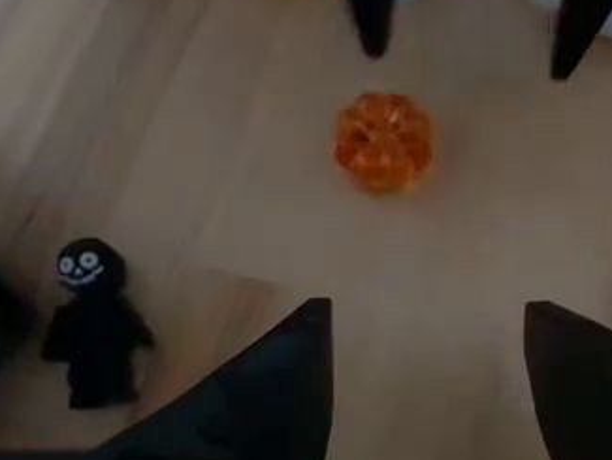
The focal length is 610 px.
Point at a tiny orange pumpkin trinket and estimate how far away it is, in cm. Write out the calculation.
Pixel: (385, 142)
Endpoints: (383, 93), (383, 193)
Span in the image = 193 - 93 = 100 px
Real span ≈ 2.4 cm
Depth = focal length · real span / span in the image = 610 · 2.4 / 100 = 14.6 cm
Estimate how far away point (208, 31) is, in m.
0.158
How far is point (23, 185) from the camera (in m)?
0.144
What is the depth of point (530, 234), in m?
0.140
